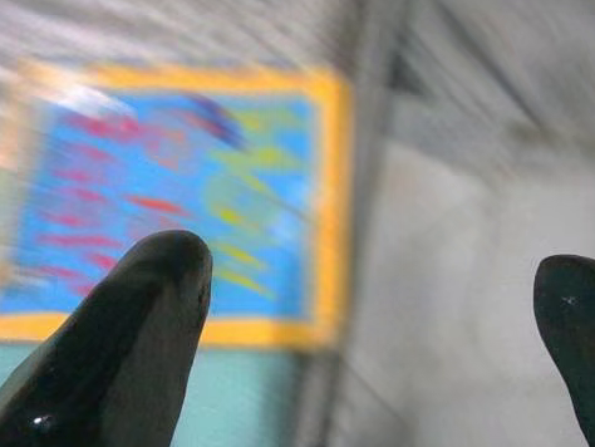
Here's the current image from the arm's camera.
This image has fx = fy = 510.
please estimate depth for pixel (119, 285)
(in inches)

3.0

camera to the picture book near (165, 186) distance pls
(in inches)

10.5

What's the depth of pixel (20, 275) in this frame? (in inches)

9.8

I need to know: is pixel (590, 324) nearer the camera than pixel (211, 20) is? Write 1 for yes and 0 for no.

1

